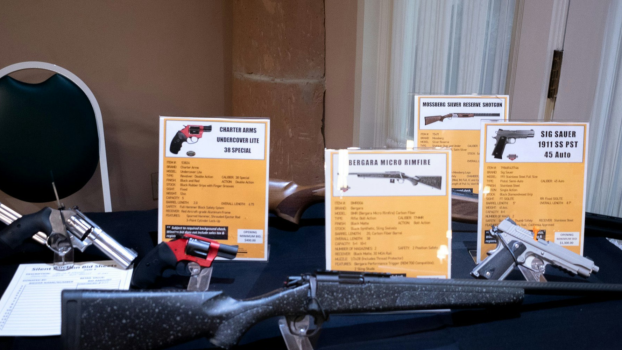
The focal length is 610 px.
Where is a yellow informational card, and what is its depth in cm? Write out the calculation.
Pixel: (215, 181)
Edges: (198, 118), (236, 258)
Span in pixels = √((236 − 198)² + (258 − 118)²) = 145 px
Actual span ≈ 28.1 cm
Depth = focal length × actual span ÷ span in pixels = 610 × 28.1 ÷ 145 = 118.2 cm
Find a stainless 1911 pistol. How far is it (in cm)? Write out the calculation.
Pixel: (528, 255)
Edges: (489, 252), (598, 267)
Span in pixels = √((598 − 489)² + (267 − 252)²) = 110 px
Actual span ≈ 20.4 cm
Depth = focal length × actual span ÷ span in pixels = 610 × 20.4 ÷ 110 = 113.1 cm
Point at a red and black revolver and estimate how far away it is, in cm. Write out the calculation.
Pixel: (182, 261)
Edges: (131, 278), (237, 249)
Span in pixels = √((237 − 131)² + (278 − 249)²) = 110 px
Actual span ≈ 19.9 cm
Depth = focal length × actual span ÷ span in pixels = 610 × 19.9 ÷ 110 = 110.4 cm
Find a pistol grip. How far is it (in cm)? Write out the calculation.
Pixel: (26, 228)
Edges: (0, 240), (50, 216)
Span in pixels = √((50 − 0)² + (240 − 216)²) = 55 px
Actual span ≈ 10.1 cm
Depth = focal length × actual span ÷ span in pixels = 610 × 10.1 ÷ 55 = 112.0 cm
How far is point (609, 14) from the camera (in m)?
1.418
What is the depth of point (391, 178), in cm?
106.4
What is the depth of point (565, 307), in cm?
107.5
